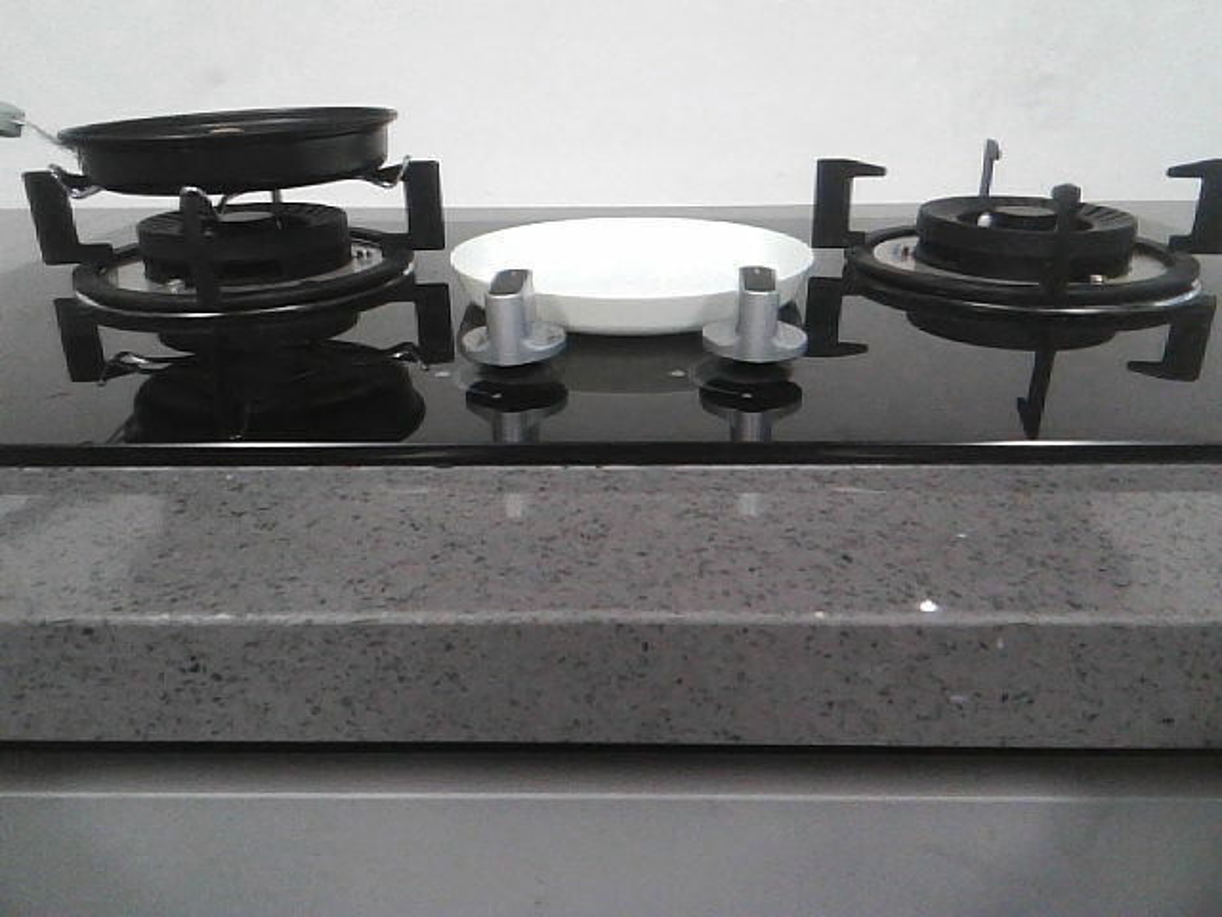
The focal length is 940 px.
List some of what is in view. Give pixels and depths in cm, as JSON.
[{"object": "white round plate", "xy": [629, 276], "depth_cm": 27.1}, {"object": "black frying pan", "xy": [331, 148], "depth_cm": 46.1}, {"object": "chrome wire pan stand", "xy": [75, 182], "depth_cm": 50.3}, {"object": "black glass gas cooktop", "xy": [745, 386], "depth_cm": 35.6}]
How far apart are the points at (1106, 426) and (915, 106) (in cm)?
33.9
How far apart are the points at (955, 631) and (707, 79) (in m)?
0.621
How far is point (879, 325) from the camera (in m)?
0.817
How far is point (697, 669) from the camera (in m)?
0.237
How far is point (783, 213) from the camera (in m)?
0.781
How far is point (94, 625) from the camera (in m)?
0.237
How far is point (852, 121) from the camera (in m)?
0.760
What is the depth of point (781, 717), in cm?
24.3
